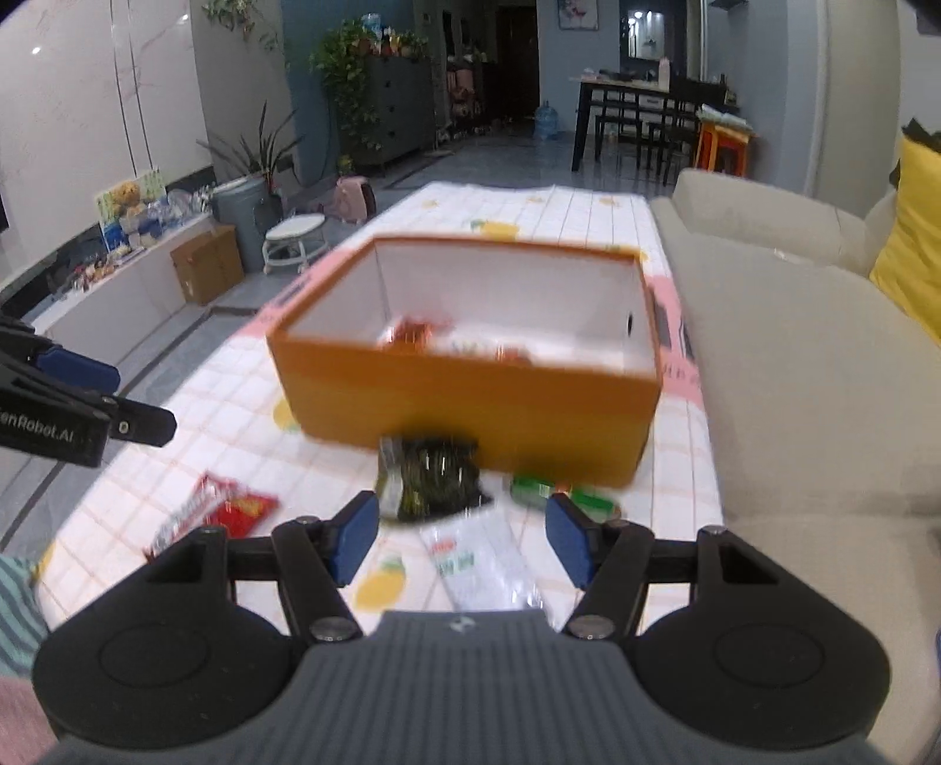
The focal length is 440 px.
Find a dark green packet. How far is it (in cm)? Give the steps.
Position in the image: (426, 477)
Endpoints: (427, 436), (434, 521)
Span in pixels = sqrt((434 - 427)**2 + (521 - 436)**2) = 85 px
True span ~ 6.2 cm
Depth = focal length * true span / span in pixels = 440 * 6.2 / 85 = 32.1 cm
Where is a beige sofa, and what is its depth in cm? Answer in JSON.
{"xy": [811, 365], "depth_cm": 42.7}
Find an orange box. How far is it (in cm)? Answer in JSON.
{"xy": [470, 401], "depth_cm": 29.5}
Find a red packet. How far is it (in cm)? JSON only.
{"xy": [215, 512], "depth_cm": 29.4}
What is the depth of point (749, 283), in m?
0.589
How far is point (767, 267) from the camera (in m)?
0.633
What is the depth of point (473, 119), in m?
4.493
